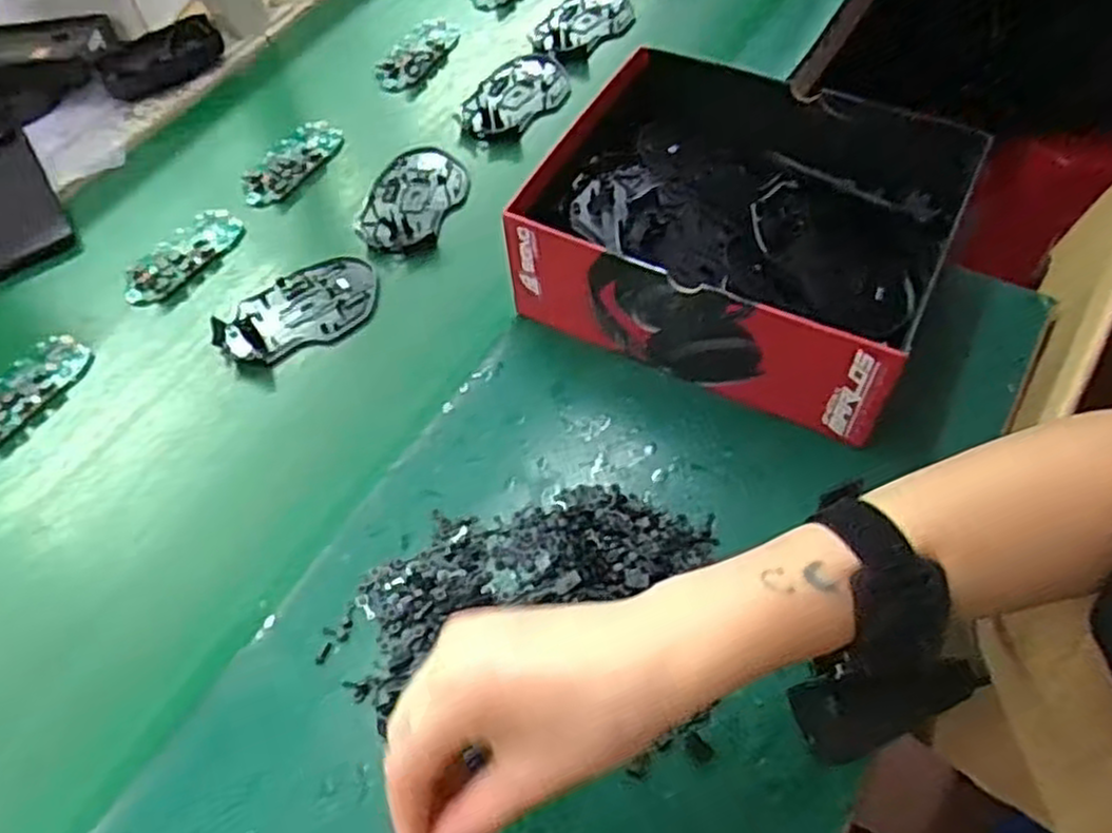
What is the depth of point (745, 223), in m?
0.470
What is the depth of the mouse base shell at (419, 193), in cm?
63.0
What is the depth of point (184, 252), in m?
0.601
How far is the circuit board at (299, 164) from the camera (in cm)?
66.3
